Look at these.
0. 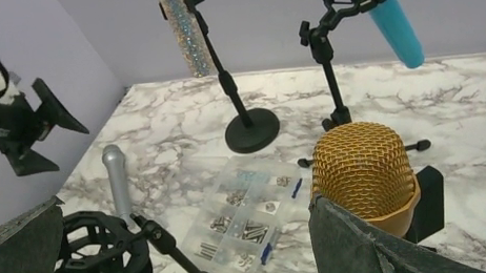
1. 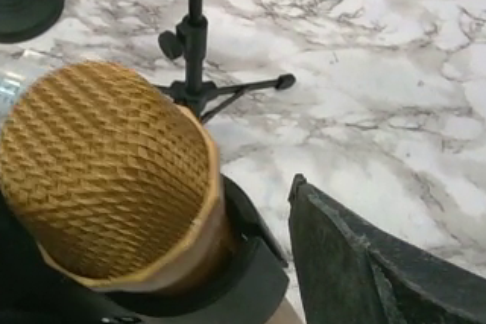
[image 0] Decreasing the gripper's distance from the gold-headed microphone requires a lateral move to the right.
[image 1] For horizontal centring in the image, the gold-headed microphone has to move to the right.
